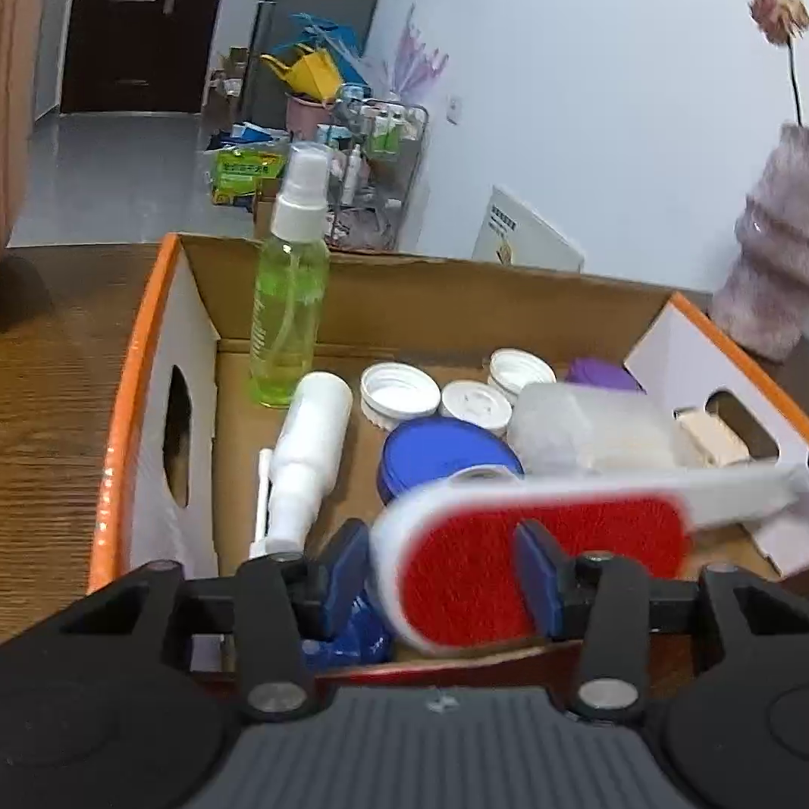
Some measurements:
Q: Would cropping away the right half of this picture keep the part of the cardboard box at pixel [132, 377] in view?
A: yes
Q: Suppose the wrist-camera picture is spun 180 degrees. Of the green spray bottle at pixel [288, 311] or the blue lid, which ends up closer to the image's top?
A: the blue lid
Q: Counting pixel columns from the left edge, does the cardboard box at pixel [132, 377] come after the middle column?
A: no
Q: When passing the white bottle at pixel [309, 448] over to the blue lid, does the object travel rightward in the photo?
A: yes
